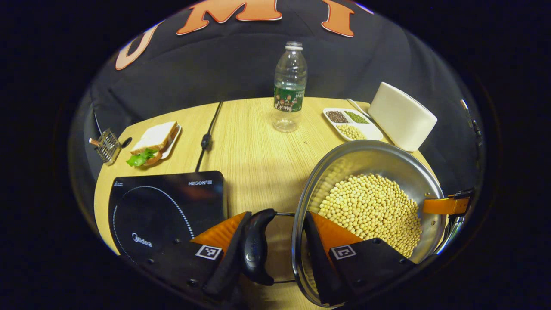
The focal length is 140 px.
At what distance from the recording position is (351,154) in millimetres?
168

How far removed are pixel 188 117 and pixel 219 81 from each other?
18.5 centimetres

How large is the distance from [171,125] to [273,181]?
30.3cm

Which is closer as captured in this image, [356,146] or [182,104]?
[356,146]

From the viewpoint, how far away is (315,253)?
0.222 ft

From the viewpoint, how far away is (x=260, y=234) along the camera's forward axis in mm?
103

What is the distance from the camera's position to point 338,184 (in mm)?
191

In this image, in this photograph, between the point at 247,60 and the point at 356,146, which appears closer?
the point at 356,146

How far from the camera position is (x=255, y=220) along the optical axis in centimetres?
11.8

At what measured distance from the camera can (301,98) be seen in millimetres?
258

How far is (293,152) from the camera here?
0.271 m

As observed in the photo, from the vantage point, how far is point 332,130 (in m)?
0.334

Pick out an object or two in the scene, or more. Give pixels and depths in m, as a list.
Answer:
- induction cooktop [167, 207]: 0.124 m
- pot [366, 155]: 0.176 m
- table [258, 146]: 0.278 m
- bottle [290, 86]: 0.228 m
- soybeans [374, 211]: 0.156 m

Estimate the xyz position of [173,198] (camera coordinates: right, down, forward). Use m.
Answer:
(-0.134, 0.063, 0.134)

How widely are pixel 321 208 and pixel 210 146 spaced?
25.3 centimetres

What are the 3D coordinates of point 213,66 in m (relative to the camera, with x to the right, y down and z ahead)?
(-0.212, -0.351, 0.331)

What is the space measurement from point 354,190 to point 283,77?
0.259 metres
